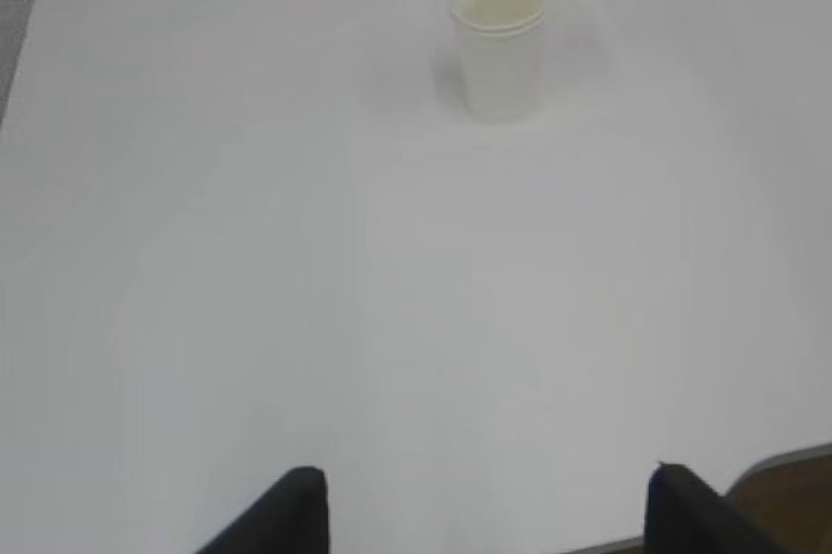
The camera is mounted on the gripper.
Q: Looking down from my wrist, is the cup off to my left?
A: no
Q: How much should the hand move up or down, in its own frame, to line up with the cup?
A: 8.2cm up
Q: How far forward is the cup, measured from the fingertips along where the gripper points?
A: 38.9cm
